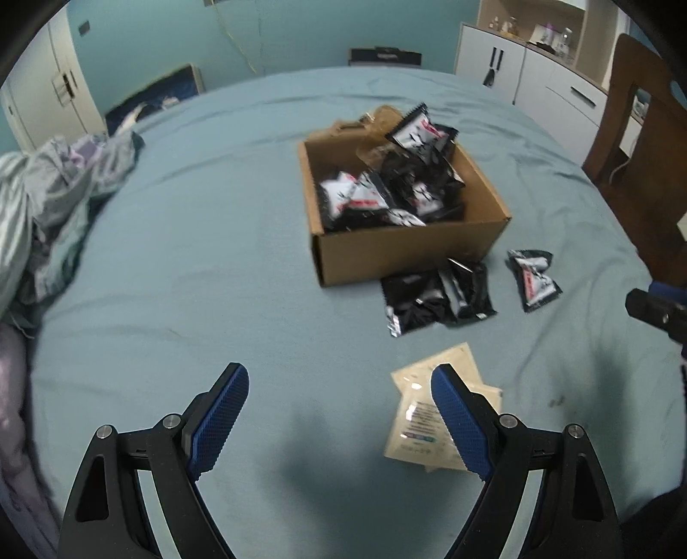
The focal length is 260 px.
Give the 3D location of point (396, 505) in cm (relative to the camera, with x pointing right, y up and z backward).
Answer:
(4.5, -17.0, -15.9)

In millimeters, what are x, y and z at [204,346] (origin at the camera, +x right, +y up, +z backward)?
(-128, -50, -223)

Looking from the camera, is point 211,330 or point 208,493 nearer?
point 208,493

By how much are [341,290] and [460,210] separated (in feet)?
0.499

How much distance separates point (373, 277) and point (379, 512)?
0.210 metres

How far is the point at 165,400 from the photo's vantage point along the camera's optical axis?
0.197 metres

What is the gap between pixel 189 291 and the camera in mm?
250

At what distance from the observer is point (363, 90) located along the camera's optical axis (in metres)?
0.484

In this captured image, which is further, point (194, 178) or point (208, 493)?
point (194, 178)

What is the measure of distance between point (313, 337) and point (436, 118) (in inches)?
19.00

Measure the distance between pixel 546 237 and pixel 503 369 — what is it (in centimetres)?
20.9

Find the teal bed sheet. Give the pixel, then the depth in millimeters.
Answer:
(193, 257), 270 millimeters

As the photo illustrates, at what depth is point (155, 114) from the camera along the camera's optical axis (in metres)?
0.553

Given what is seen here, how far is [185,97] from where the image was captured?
3.348ft

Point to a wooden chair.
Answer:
[635, 128]

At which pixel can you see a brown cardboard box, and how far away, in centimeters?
(408, 254), 22.4 centimeters

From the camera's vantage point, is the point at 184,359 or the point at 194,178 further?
the point at 194,178

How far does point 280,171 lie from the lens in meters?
0.334

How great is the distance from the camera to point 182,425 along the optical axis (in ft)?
0.215

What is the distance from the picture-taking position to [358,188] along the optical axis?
225 mm
